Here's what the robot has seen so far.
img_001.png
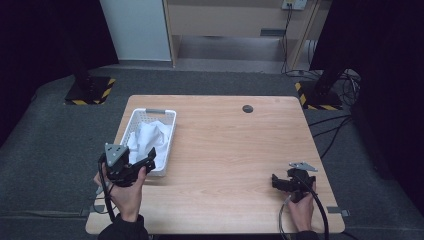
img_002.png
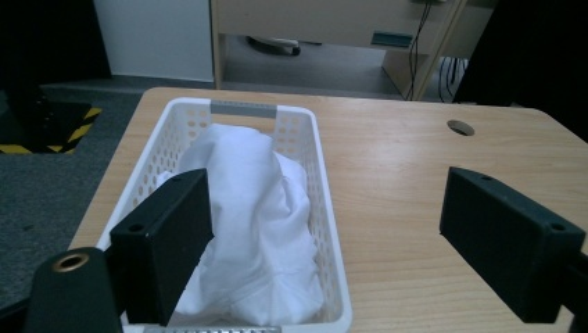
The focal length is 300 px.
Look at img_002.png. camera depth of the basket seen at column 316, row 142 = 0.325 metres
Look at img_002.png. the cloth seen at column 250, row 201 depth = 0.208 metres
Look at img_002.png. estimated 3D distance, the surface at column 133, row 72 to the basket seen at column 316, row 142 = 1.545 metres
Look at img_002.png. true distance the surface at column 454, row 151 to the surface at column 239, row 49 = 1.927 metres
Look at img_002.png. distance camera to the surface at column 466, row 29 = 1.605 metres
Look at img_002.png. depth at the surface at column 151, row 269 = 0.064 metres
